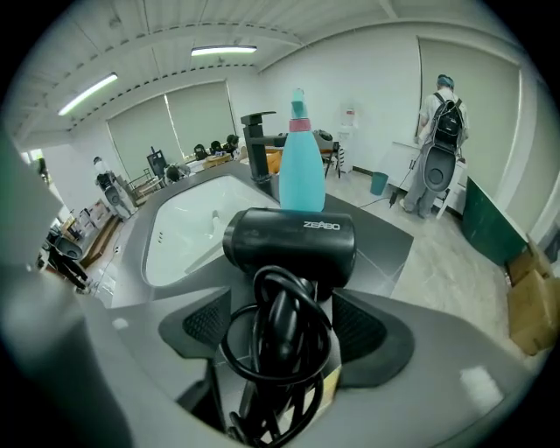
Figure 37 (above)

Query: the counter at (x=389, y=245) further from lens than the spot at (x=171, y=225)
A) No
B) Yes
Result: A
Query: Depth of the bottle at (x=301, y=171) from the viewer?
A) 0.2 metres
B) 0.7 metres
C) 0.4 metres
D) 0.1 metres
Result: A
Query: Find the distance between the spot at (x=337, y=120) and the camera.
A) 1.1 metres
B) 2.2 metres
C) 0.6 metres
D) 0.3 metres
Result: B
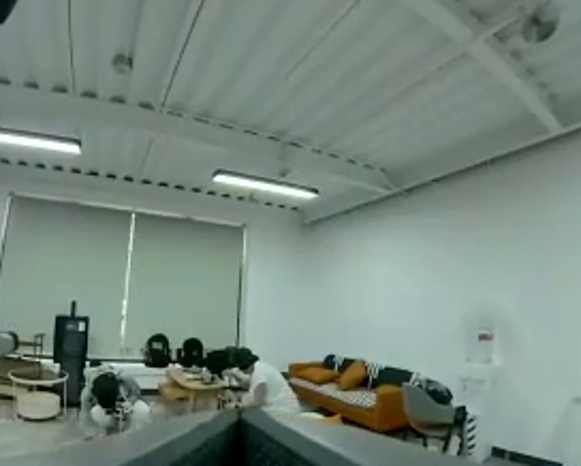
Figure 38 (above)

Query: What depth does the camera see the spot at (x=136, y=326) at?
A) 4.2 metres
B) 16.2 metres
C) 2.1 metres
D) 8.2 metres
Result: A
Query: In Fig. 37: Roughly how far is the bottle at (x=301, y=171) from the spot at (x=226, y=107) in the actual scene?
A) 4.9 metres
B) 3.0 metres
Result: A
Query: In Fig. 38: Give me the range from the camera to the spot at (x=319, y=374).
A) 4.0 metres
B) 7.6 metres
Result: A
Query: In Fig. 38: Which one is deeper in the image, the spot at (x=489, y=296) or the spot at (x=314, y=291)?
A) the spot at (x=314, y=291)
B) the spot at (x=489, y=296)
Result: A
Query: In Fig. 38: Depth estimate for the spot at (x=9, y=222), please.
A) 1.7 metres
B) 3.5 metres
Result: B
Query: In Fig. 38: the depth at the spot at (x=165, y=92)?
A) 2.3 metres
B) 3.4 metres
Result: A
